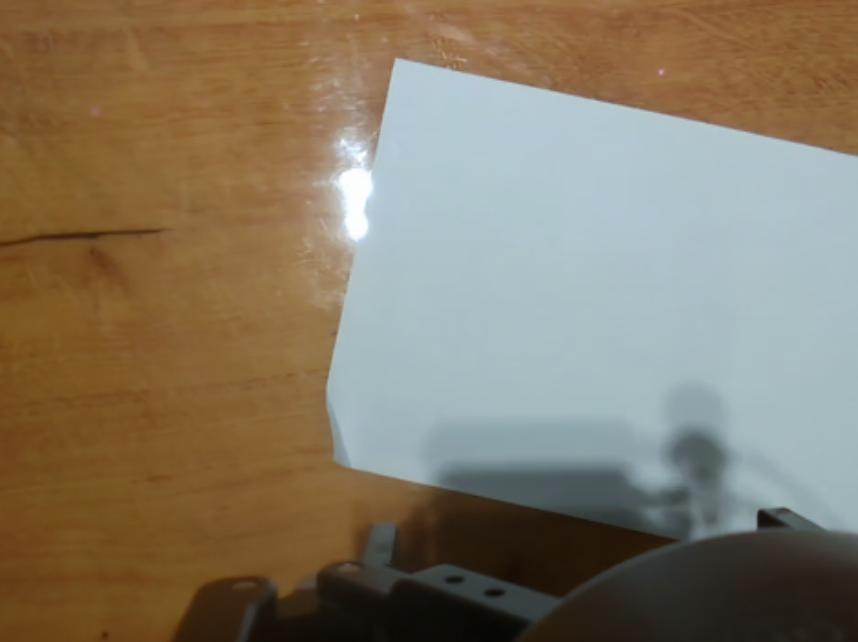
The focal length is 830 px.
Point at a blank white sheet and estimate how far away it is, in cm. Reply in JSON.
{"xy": [646, 280], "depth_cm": 42.5}
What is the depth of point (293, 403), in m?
0.428
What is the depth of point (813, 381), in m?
0.426
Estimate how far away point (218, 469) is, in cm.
42.9
